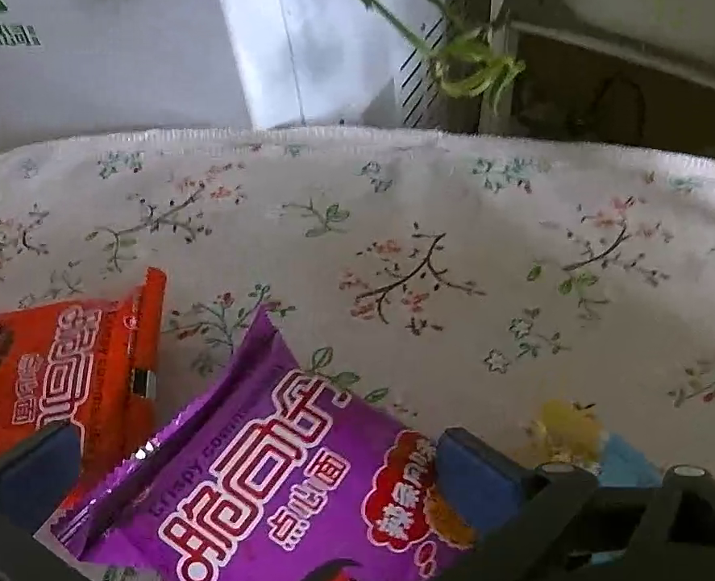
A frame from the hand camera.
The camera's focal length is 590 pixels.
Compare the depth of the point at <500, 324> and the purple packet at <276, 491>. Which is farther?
The point at <500, 324> is the more distant one.
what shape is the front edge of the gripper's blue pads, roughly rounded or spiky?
the blue pads look blocky with rounded corners.
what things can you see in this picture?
there's a purple snack packet, a red-orange packet, something yellow and blue, a floral cloth, some green leaves and part of a gripper.
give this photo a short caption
snack packets on a floral tablecloth
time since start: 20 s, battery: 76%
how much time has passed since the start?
it's been 20 s since the start.
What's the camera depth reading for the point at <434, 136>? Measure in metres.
0.292 m or so.
